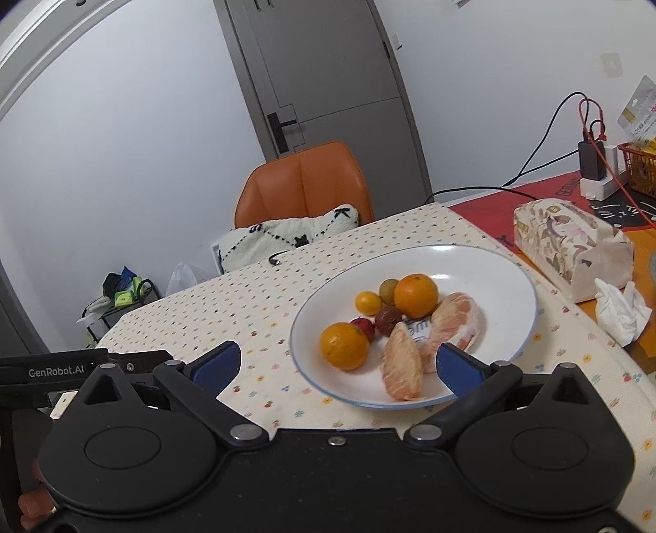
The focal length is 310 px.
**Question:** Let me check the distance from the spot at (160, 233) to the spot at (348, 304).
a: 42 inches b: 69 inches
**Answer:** b

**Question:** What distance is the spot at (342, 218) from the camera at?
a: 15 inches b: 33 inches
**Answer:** b

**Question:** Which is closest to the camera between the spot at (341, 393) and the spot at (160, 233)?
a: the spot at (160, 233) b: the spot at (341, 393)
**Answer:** b

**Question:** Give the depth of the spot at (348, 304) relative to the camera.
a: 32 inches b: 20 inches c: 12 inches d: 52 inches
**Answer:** c

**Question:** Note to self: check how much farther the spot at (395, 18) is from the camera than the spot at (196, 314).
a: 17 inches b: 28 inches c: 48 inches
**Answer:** b

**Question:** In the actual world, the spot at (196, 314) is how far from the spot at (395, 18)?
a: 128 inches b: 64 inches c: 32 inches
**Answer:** b

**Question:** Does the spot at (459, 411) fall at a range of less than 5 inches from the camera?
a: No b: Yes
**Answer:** b

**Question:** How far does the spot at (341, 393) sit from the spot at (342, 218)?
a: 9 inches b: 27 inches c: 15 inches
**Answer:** b

